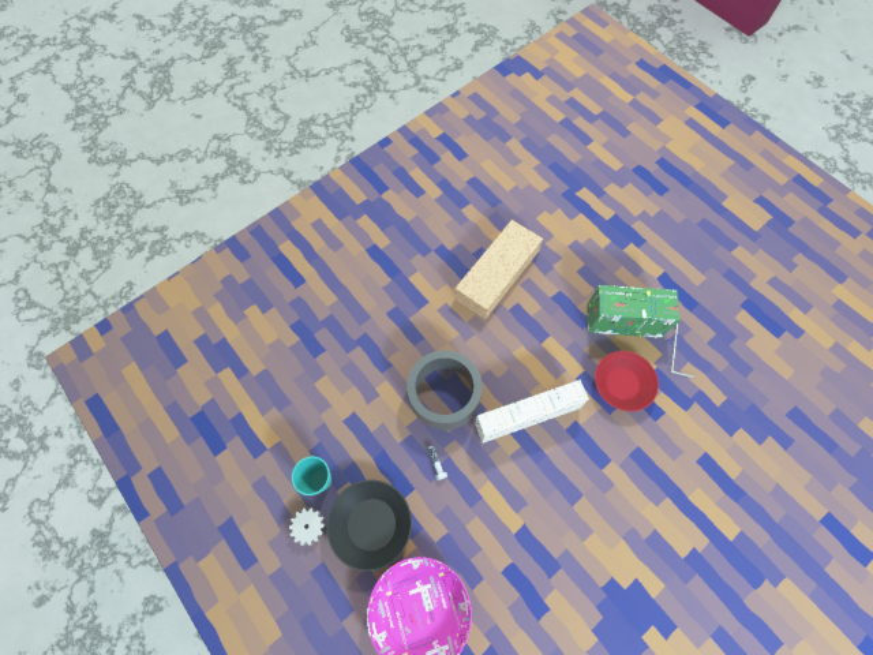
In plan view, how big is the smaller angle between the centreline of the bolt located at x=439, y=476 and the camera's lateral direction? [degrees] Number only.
69
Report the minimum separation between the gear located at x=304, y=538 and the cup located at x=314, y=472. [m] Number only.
0.019
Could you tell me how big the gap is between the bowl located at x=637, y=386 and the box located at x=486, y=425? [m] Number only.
0.027
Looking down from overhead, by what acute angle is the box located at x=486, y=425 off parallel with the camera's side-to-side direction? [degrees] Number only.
19
